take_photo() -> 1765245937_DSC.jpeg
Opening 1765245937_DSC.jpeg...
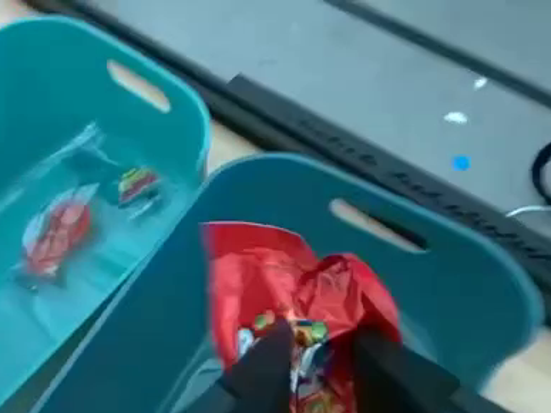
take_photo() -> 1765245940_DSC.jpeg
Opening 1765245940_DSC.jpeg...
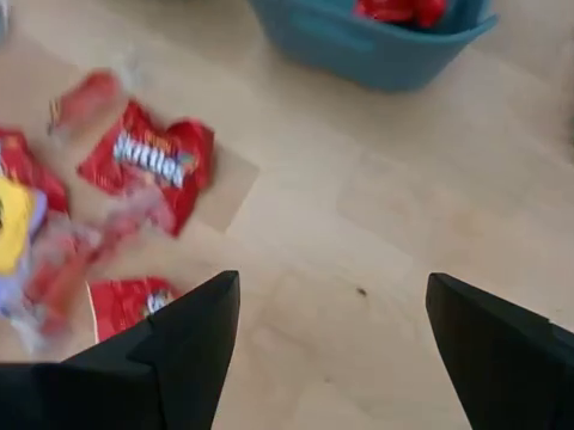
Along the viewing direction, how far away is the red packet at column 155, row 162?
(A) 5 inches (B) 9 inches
(B)

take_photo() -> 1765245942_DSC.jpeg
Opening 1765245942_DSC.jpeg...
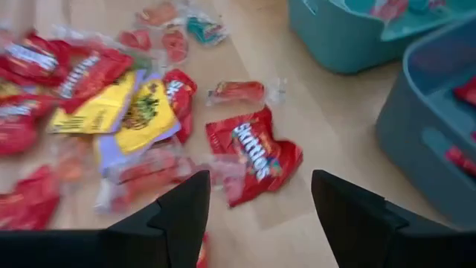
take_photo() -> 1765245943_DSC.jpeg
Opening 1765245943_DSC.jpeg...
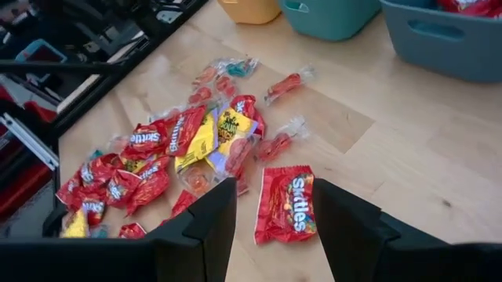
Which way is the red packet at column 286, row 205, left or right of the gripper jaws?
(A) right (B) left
(A)

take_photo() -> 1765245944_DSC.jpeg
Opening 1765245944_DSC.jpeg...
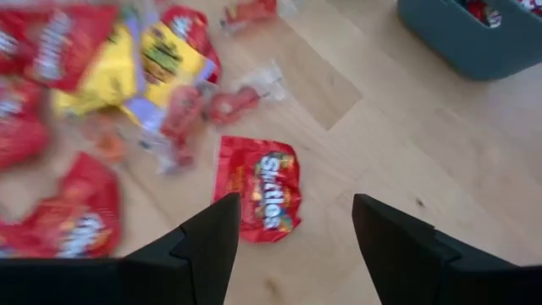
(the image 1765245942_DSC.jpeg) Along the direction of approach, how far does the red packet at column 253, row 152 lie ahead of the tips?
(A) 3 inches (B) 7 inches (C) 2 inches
(A)

